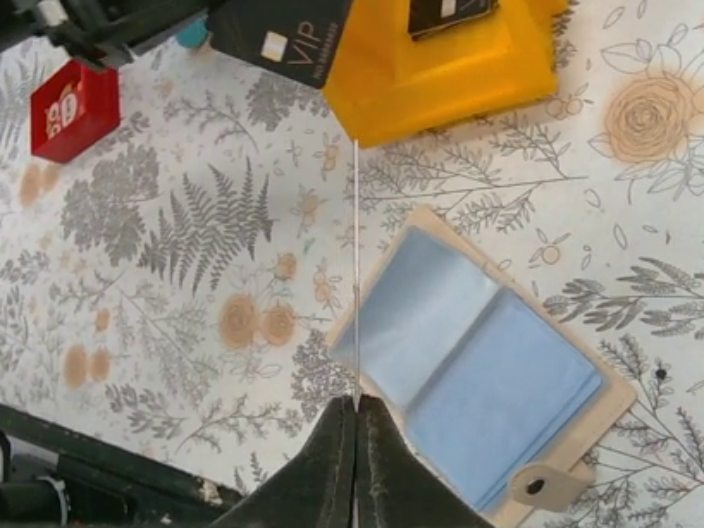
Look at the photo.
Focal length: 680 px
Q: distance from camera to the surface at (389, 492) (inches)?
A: Approximately 4 in.
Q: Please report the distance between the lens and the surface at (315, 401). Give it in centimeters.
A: About 42 cm from the camera.
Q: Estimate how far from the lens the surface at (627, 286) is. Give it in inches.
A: It's roughly 12 in from the lens.
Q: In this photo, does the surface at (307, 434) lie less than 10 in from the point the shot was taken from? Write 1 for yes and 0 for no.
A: 0
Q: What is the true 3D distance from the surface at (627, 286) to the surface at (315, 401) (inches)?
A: About 8 in, straight-line.
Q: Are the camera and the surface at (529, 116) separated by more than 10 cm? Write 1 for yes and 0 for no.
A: 1
